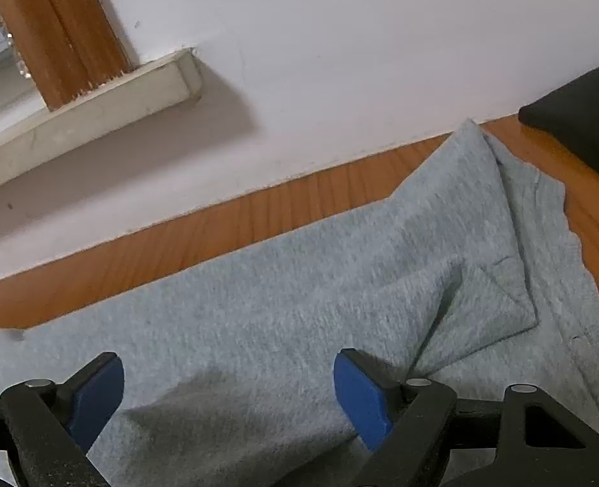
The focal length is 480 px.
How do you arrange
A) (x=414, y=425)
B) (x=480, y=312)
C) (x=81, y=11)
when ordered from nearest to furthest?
(x=414, y=425) < (x=480, y=312) < (x=81, y=11)

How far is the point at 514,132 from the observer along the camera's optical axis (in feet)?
0.911

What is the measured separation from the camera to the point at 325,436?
12.5cm

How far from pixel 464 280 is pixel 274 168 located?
18.1 centimetres

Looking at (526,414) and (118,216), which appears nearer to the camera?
(526,414)

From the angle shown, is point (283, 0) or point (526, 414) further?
point (283, 0)

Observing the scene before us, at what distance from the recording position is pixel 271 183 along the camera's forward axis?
324 millimetres

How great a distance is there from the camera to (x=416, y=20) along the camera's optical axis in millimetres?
270

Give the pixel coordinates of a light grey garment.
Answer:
(284, 306)

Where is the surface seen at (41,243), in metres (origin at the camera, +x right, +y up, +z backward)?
(-0.203, 0.001, -0.342)

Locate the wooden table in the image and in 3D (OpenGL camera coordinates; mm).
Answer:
(207, 223), at (-60, 13, -311)

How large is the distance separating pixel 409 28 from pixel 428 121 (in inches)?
2.48

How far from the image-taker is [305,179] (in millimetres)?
317

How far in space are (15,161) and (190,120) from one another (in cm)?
12.1

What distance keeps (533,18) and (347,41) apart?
0.131 metres

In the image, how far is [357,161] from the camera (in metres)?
0.315

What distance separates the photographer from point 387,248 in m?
0.190

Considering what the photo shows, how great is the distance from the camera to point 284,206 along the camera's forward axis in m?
0.294

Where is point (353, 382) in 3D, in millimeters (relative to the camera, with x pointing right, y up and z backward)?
(14, -33, -111)
